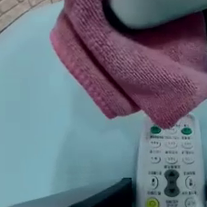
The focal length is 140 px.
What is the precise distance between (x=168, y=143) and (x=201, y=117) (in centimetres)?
6.8

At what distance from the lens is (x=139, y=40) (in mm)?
70

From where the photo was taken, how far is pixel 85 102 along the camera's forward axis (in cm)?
16.0

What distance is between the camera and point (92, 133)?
0.135 m

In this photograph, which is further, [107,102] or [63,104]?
[63,104]

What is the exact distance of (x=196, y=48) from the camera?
66 millimetres

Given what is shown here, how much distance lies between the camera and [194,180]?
0.172 feet

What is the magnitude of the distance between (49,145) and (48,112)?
0.138 feet

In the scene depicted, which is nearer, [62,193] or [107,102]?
[107,102]

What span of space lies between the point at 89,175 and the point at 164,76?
0.099m

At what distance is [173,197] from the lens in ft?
0.174

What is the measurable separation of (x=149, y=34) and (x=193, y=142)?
0.216 feet

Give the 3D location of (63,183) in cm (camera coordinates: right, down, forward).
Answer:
(-4.0, 6.7, 11.8)

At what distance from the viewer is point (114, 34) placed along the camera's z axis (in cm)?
7.0

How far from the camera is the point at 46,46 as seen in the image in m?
0.282

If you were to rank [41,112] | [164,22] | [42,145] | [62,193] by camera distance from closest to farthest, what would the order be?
[164,22]
[62,193]
[42,145]
[41,112]

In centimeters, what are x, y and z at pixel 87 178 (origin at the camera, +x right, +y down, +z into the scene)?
(-1.7, 6.2, 11.3)

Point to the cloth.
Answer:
(124, 54)
